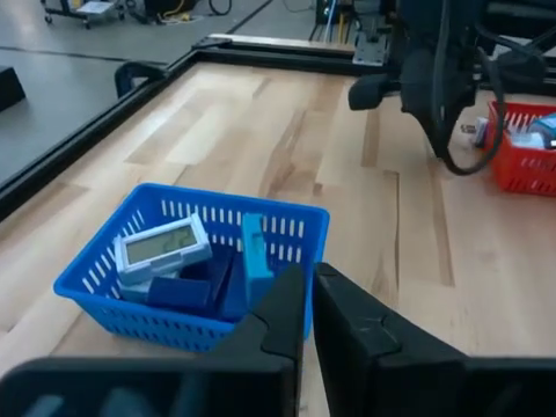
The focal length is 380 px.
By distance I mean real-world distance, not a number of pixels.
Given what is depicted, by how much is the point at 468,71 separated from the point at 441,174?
0.113 meters

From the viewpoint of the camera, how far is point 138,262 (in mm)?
252

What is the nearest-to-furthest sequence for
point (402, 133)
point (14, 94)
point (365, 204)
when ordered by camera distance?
point (365, 204), point (402, 133), point (14, 94)

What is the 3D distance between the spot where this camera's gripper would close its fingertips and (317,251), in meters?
0.136

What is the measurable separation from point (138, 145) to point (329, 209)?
9.84 inches

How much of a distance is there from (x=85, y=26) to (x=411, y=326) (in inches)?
177.90

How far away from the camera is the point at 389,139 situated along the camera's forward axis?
0.473 metres

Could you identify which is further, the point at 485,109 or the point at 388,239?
the point at 485,109

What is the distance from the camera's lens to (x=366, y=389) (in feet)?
0.209

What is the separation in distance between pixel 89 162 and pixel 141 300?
0.240m

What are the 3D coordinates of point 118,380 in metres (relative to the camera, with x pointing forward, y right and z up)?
(0.034, -0.015, -0.016)

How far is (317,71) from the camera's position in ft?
2.116

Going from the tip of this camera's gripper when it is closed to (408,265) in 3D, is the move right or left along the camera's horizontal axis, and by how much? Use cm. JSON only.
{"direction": "right", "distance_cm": 9.9}

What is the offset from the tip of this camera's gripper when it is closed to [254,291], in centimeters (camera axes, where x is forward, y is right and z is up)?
(12.9, -2.4, -3.3)

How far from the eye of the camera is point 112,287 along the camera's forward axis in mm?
261

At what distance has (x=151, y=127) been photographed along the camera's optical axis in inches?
19.31

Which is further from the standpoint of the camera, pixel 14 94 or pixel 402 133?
pixel 14 94

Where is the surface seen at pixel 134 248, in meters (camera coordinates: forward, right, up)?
(0.261, -0.100, -0.028)

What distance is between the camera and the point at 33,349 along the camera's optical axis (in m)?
0.250

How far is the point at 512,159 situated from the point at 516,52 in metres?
0.100

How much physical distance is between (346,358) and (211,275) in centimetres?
20.4

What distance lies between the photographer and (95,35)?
349.6cm

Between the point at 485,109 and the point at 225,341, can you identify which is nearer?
the point at 225,341

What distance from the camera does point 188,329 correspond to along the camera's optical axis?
8.59 inches

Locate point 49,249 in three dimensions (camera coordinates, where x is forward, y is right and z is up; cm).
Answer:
(32.1, -19.9, -3.6)

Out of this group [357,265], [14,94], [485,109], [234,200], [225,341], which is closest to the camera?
[225,341]

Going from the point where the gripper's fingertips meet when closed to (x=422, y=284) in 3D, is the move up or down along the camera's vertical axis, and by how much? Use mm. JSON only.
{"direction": "down", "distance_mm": 40}
